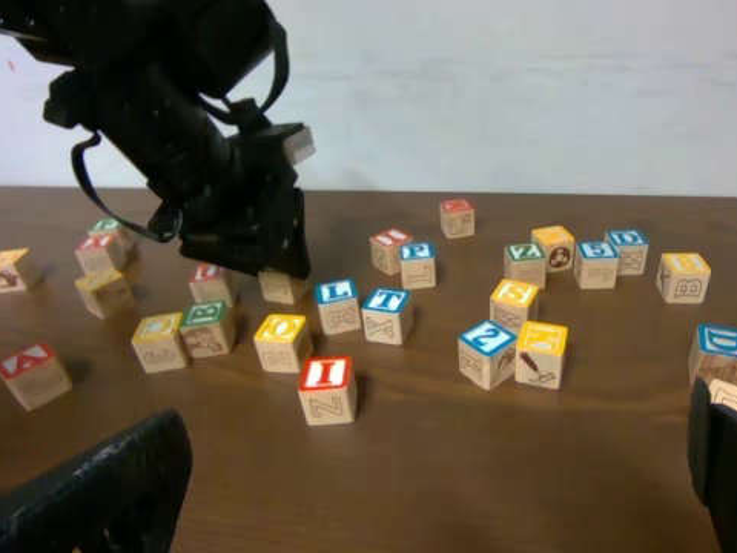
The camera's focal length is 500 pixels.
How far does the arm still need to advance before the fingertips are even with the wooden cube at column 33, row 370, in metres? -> 0.199
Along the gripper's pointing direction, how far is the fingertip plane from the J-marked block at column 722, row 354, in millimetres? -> 196
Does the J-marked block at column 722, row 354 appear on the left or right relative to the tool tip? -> right
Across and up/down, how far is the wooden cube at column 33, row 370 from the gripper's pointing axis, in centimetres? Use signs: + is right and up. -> -27.0, -12.4
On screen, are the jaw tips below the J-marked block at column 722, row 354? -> yes
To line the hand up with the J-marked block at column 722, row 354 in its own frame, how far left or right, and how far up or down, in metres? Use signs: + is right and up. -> 0.182, -0.106
